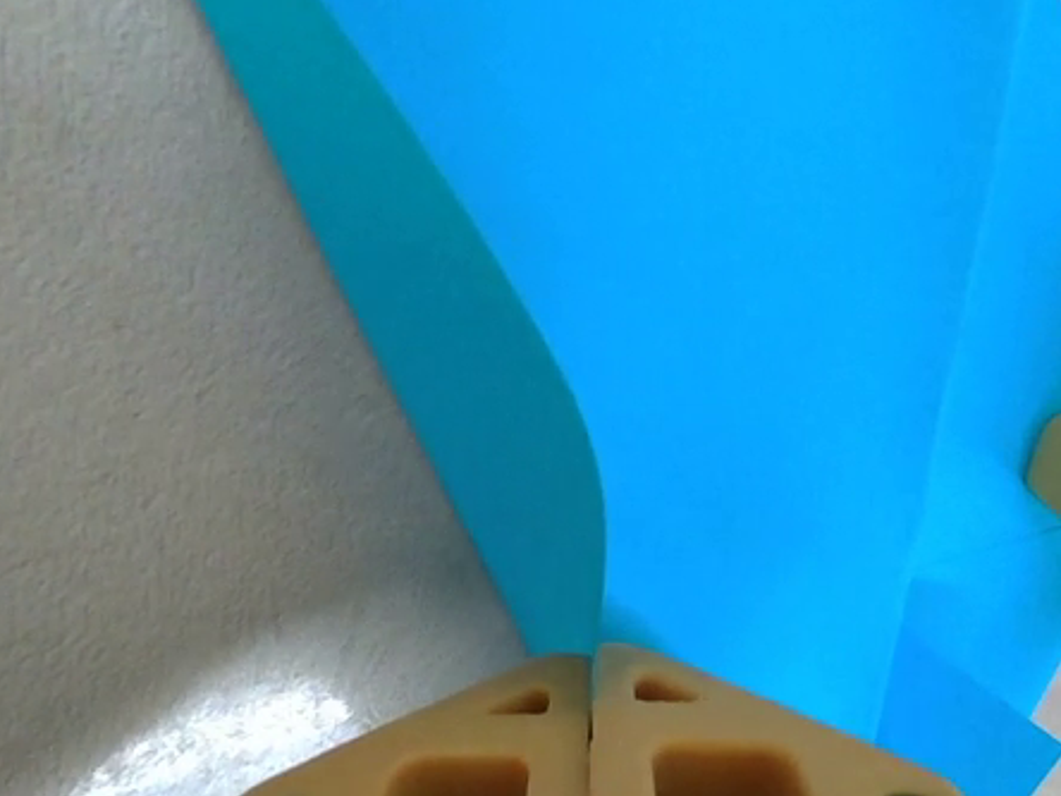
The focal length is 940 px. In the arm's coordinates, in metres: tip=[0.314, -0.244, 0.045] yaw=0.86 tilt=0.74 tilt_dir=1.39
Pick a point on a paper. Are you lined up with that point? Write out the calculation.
Paper: pixel (679, 213)
Where the gripper would land if lowered straight down: (445, 606)
Offset right in the image ≈ 0.033 m
Offset up in the image ≈ 0.049 m
Image right, in the arm's axes = (cos(yaw), sin(yaw)) = (cos(0.86), sin(0.86)) = (0.652, 0.758)
Image up, in the arm's axes = (-sin(yaw), cos(yaw)) = (-0.758, 0.652)
Move = offset right · image right + offset up · image up = 0.033 · (0.652, 0.758) + 0.049 · (-0.758, 0.652) = (-0.016, 0.057) m
Target = tip + move = (0.314, -0.244) + (-0.016, 0.057) = (0.298, -0.187) m
Length of the move = √((-0.016)² + 0.057²) = 0.059 m
Lined up (within 0.02 m)? 0.059 ≥ 0.02, so no
